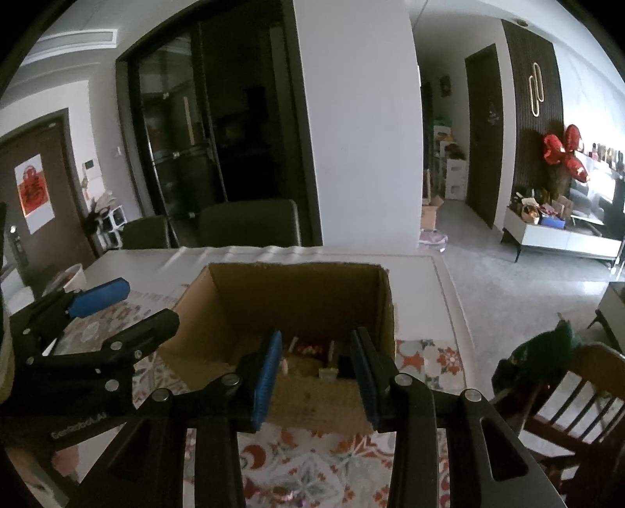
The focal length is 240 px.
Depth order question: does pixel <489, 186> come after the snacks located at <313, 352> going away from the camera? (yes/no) Yes
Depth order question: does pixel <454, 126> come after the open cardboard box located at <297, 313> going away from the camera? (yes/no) Yes
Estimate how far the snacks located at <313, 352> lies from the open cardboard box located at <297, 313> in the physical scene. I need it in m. About 0.062 metres.
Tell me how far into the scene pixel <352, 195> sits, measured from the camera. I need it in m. About 1.279 metres.
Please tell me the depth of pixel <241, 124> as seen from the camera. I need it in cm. Looks like 130.0 centimetres.
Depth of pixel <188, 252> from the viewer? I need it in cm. It's about 71.0 centimetres away.
